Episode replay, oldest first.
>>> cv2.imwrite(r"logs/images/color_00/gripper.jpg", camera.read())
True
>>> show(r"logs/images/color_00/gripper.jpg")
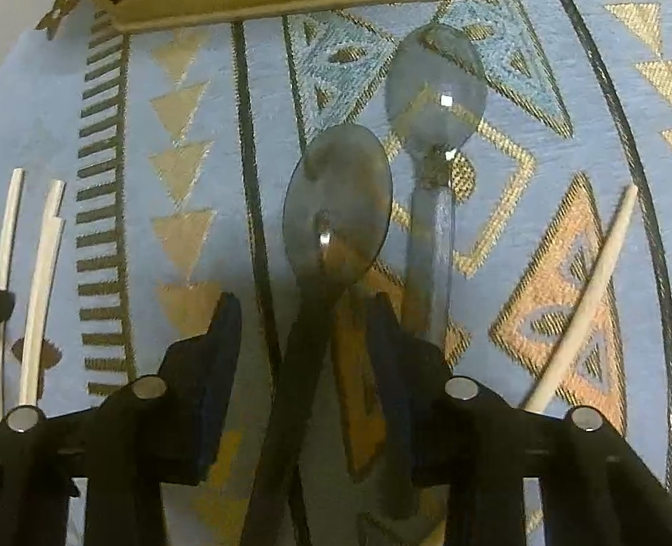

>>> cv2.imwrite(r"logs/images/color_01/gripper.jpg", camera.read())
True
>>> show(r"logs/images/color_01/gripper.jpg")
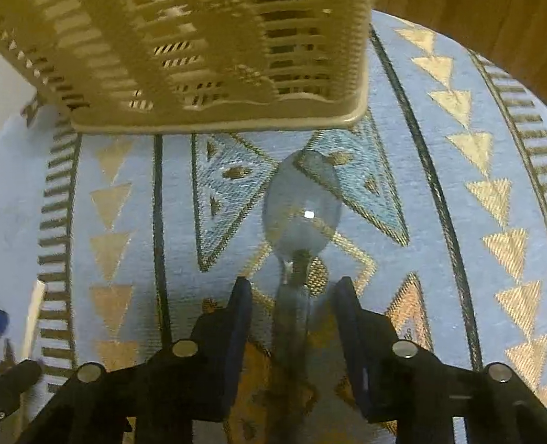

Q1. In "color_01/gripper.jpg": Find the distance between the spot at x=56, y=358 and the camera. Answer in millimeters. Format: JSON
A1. {"answer_mm": 135}

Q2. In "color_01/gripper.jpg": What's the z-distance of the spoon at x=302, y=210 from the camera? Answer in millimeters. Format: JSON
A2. {"answer_mm": 139}

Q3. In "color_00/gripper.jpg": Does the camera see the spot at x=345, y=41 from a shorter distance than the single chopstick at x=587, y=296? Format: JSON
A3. {"answer": false}

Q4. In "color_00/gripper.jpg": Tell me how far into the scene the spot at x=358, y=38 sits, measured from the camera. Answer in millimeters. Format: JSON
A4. {"answer_mm": 138}

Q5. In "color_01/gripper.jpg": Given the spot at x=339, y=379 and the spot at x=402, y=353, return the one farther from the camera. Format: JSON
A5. {"answer": "spot at x=339, y=379"}

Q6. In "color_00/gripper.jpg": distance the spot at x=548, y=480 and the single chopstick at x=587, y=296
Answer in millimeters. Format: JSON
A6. {"answer_mm": 63}

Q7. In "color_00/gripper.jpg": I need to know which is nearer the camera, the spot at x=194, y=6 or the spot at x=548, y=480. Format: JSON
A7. {"answer": "spot at x=548, y=480"}

